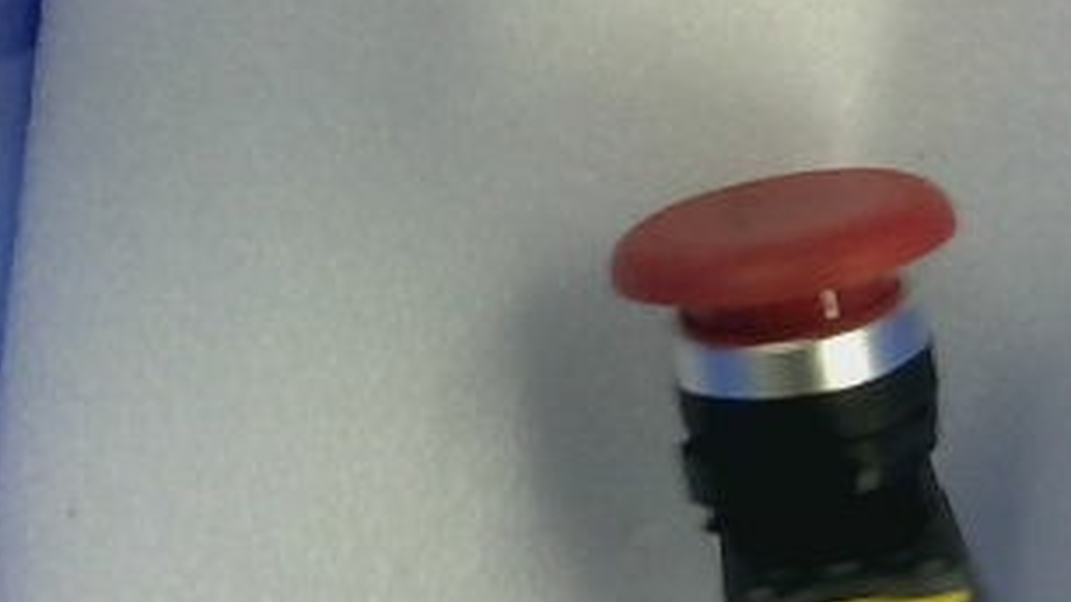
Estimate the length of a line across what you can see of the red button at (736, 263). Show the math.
Real size ~ 3.7 cm
Endpoints: (613, 279), (950, 237)
Size in pixels = sqrt((950 - 613)**2 + (279 - 237)**2) = 340 px
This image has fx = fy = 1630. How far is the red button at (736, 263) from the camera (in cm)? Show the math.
Depth = focal length * real size / size in pixels = 1630 * 3.7 / 340 = 17.7 cm
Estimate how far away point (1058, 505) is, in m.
0.21
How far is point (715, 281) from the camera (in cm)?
17.5
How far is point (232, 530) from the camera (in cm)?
20.8
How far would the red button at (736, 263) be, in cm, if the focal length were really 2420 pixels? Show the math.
Depth = focal length * real size / size in pixels = 2420 * 3.7 / 340 = 26.3 cm
